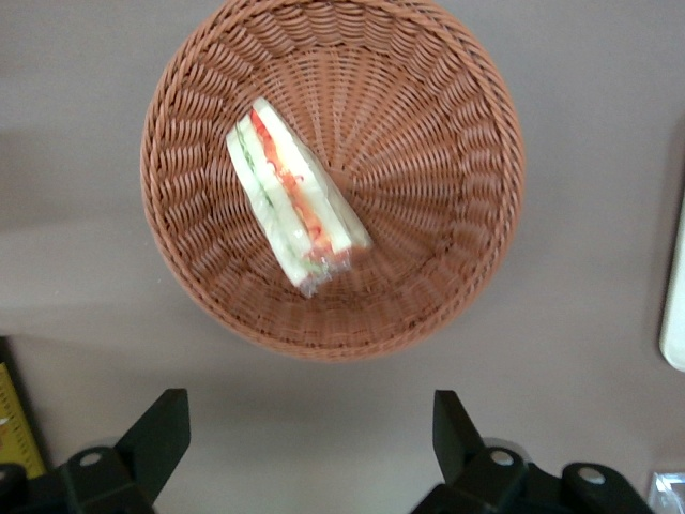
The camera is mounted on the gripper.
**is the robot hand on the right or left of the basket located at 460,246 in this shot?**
Left

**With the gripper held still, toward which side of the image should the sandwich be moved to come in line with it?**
Right

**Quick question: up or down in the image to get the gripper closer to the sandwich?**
Up

